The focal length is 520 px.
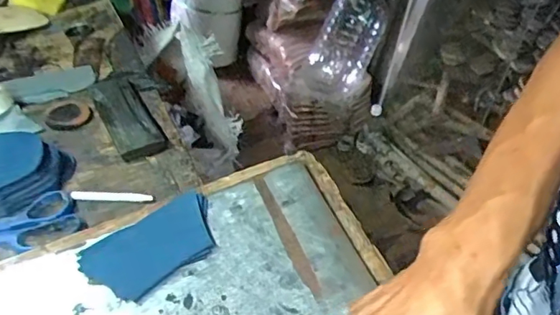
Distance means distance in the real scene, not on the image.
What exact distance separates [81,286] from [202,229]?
4.49 inches

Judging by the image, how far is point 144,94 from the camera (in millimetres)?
674

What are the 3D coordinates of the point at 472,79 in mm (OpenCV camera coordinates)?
(634, -256, 1695)

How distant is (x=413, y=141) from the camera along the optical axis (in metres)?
1.737

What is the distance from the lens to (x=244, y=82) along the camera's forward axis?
7.246 feet

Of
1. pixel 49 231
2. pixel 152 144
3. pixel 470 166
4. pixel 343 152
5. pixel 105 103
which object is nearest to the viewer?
pixel 49 231

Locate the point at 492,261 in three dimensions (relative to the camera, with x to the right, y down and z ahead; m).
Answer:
(0.126, 0.061, 0.304)

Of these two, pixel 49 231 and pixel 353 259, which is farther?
pixel 49 231

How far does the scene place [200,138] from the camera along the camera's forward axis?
43.26 inches

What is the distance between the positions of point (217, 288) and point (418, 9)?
4.912ft

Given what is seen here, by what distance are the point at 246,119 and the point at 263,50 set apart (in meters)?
0.315

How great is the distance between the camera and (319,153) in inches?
71.37

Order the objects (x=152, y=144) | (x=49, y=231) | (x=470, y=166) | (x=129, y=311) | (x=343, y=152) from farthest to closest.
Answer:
(x=343, y=152), (x=470, y=166), (x=152, y=144), (x=49, y=231), (x=129, y=311)

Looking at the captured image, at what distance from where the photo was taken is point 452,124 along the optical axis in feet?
5.615

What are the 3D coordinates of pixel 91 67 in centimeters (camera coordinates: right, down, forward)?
(-27.5, -13.1, 75.3)

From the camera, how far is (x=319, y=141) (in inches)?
70.73

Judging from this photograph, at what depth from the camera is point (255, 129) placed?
1952mm

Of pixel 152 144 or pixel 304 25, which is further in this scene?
pixel 304 25

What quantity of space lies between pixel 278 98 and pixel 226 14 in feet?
1.470

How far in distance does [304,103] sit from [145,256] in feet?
4.284

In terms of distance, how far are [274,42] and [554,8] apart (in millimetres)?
994

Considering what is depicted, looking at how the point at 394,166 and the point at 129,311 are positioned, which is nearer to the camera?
the point at 129,311

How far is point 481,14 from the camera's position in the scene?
5.109 ft
